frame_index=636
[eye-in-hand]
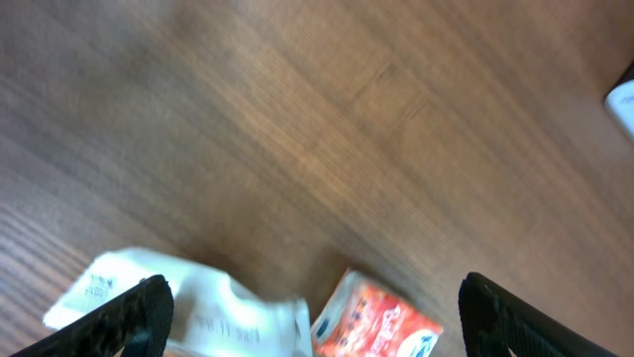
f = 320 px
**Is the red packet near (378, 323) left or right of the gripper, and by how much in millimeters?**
39 right

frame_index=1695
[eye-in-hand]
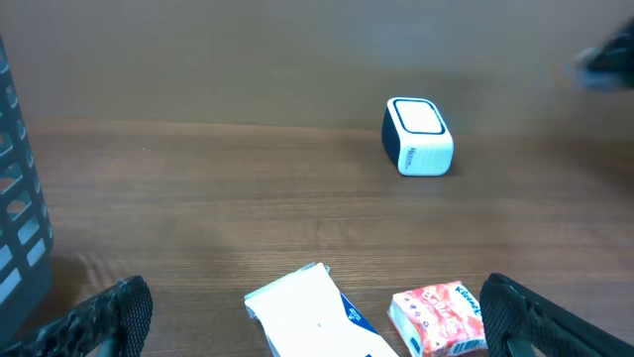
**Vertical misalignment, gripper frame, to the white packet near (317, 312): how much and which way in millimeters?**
134 down

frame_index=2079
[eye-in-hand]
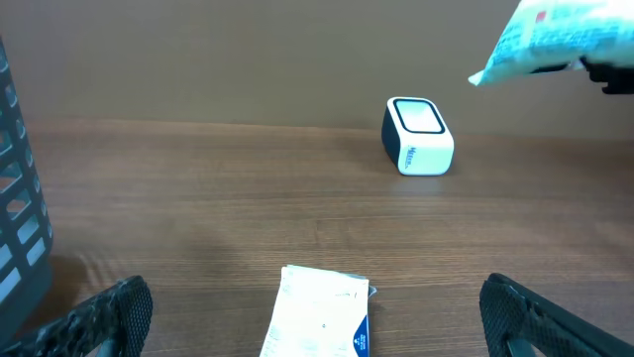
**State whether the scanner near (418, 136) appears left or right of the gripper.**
right

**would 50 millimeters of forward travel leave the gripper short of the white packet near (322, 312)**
Yep.

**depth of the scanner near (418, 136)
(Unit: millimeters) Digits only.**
484

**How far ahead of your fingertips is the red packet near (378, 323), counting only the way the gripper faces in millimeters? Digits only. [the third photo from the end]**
69

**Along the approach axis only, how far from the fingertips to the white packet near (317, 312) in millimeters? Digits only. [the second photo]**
111

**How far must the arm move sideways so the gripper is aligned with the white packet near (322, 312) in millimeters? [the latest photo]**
4 right

